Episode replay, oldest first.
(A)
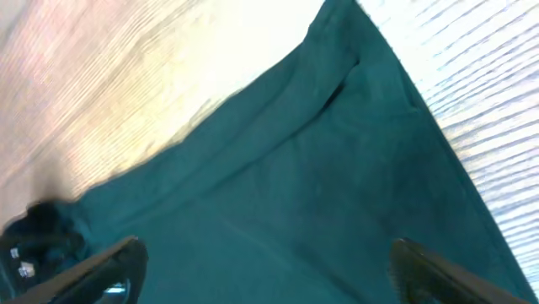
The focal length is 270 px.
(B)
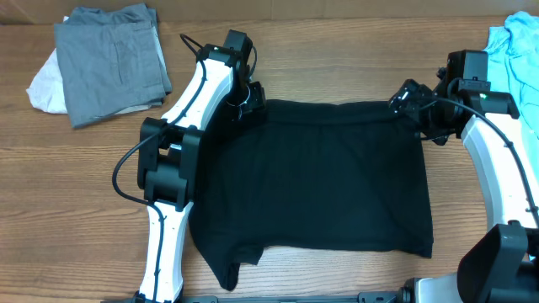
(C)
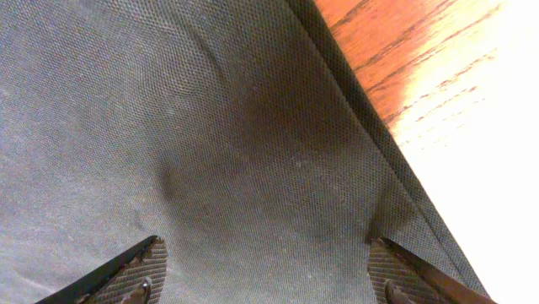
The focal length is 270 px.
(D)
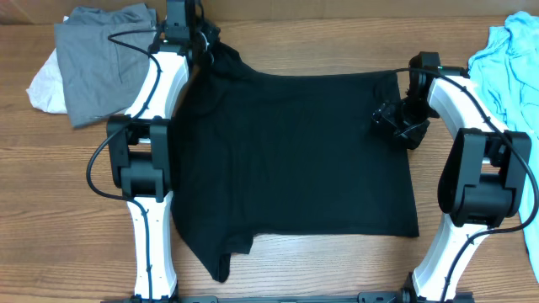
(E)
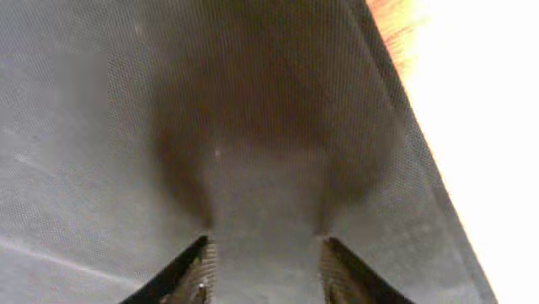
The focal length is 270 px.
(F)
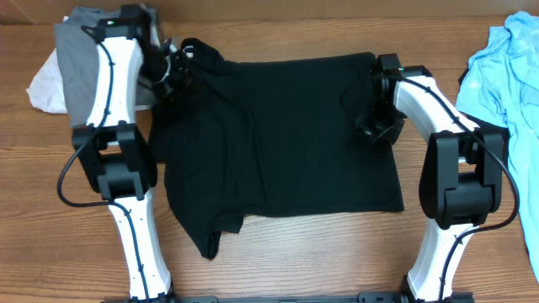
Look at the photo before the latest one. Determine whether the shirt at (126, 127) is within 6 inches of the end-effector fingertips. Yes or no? Yes
